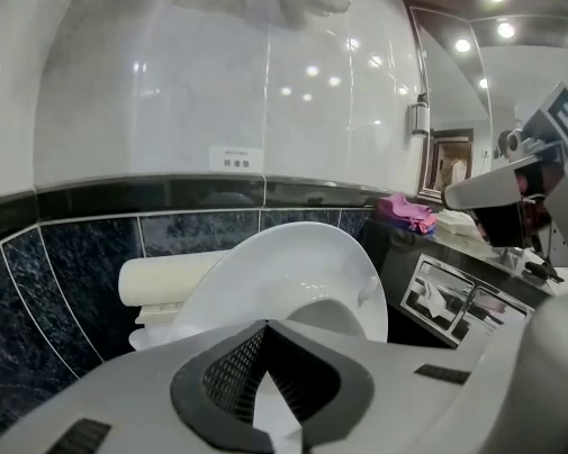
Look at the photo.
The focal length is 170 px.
please estimate depth for pixel (321, 217)
~42.9 centimetres.
Could you check which is nearer to the camera, pixel (343, 281) or pixel (362, 375)?
Pixel (362, 375).
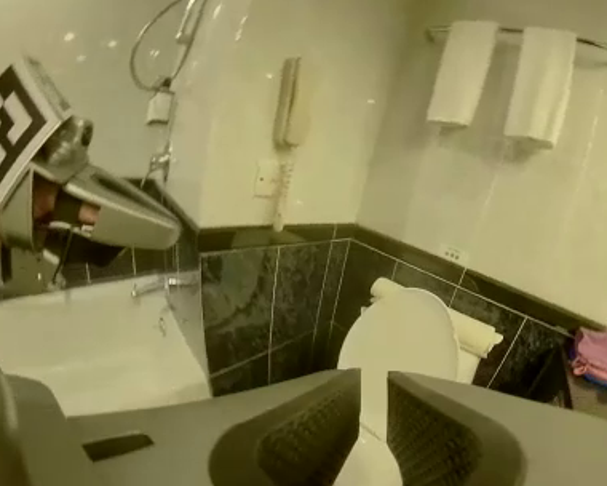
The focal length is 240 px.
please estimate depth for pixel (470, 173)
~58.2 centimetres.
